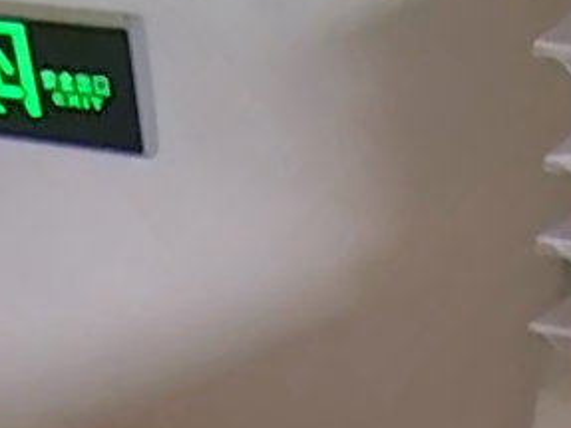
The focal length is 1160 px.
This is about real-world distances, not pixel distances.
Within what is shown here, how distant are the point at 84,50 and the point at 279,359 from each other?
493 mm

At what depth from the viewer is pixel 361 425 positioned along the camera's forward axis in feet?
4.525

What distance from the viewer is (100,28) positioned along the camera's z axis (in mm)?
1044

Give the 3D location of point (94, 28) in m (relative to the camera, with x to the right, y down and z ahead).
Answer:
(-0.172, -0.167, 1.046)

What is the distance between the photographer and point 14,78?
3.573 ft

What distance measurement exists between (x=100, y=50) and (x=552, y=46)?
48.8 cm

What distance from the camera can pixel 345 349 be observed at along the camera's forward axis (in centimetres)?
132.5

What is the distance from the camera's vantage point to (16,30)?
1051 mm

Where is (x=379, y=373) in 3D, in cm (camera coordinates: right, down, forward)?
(10.5, 17.9, 131.1)

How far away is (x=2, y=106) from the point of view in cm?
111.8

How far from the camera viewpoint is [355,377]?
1.338 meters

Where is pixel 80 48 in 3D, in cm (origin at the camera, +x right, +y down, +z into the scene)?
(-19.0, -15.3, 107.8)

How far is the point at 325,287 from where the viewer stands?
129.1 centimetres

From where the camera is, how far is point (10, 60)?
1079mm
